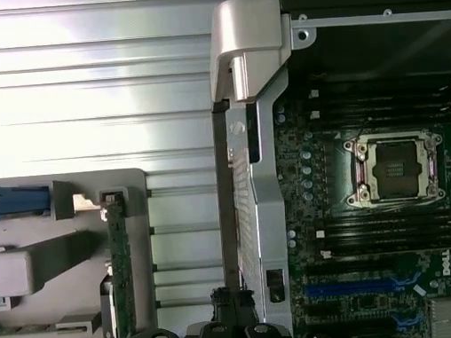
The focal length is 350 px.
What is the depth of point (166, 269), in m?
0.374
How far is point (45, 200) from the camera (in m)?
0.322
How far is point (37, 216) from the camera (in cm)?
32.2
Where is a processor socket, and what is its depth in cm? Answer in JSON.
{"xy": [394, 167], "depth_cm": 35.3}
